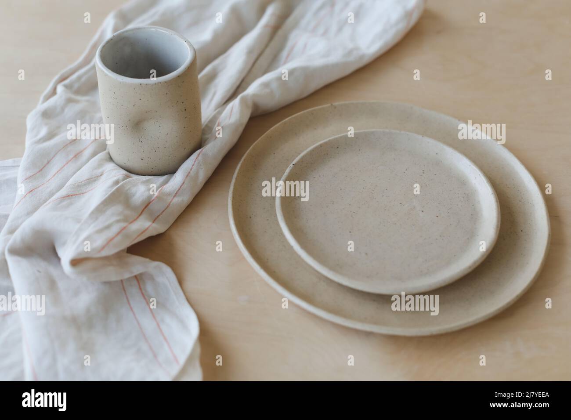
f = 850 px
From the image, the width of the speckled ceramic tumbler at (150, 98) is estimated at 8.2 centimetres.
At its longest, the beige ceramic plate at (377, 308) measures roughly 25.9 centimetres.
The span of the stacked plate at (388, 218) along its longest direction is 26.4 centimetres.
Physically, the cup rim at (146, 80) is about 7.9 centimetres in length.
Measured point to point, the beige ceramic plate at (377, 308) and the stacked plate at (388, 218) are 9.0 centimetres apart.
